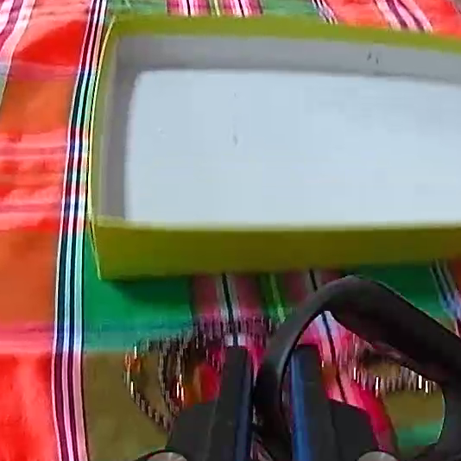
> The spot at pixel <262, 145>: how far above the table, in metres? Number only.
0.000
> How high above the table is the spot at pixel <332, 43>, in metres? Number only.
0.017
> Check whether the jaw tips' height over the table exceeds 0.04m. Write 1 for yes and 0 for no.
1
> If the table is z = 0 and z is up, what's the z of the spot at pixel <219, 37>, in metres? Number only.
0.016
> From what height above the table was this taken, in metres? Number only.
0.179
